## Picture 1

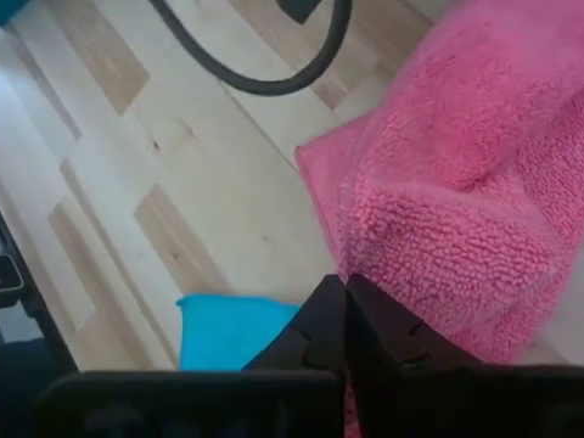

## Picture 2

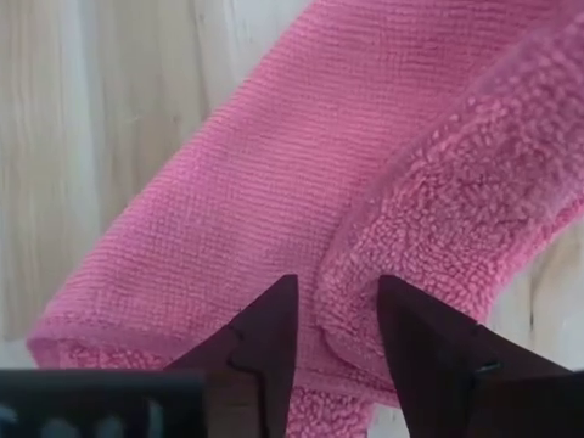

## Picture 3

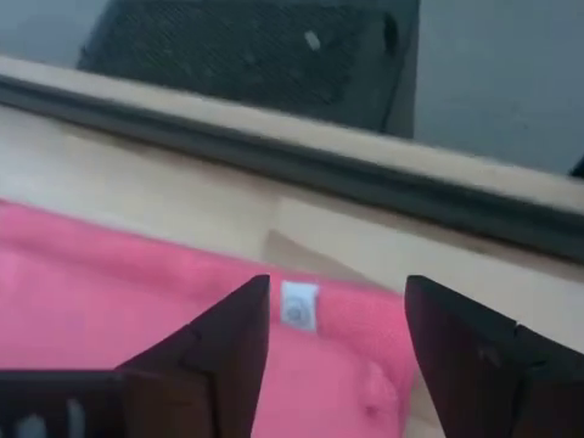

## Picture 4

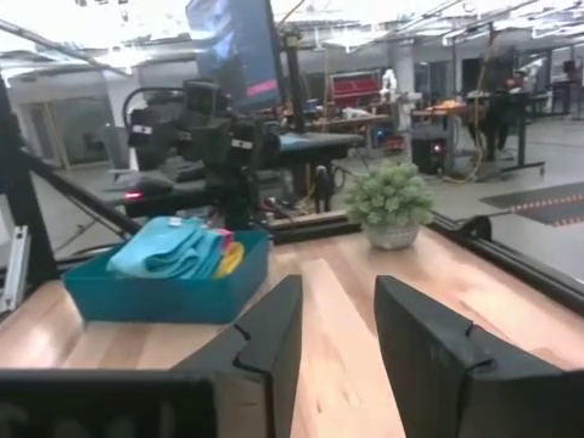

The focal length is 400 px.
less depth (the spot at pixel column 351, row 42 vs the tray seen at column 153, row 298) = The tray seen at column 153, row 298.
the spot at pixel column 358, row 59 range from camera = 196.1 inches.
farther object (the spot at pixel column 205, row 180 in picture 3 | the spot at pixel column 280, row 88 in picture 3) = The spot at pixel column 280, row 88 in picture 3.
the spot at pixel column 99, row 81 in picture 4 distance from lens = 177.4 inches.
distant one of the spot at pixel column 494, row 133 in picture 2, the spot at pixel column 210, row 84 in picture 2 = The spot at pixel column 210, row 84 in picture 2.
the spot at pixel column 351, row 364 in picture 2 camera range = 4.2 inches.
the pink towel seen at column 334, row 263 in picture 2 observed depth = 4.2 inches.
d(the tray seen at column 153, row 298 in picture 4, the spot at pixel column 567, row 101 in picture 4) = 249.4 inches.
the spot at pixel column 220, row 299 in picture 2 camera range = 4.3 inches.
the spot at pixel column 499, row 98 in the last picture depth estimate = 179.5 inches.
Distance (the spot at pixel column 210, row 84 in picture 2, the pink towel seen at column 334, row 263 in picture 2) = 2.7 inches.
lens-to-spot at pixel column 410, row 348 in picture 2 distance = 3.2 inches.
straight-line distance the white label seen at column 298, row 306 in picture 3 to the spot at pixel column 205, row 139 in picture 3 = 4.7 inches.
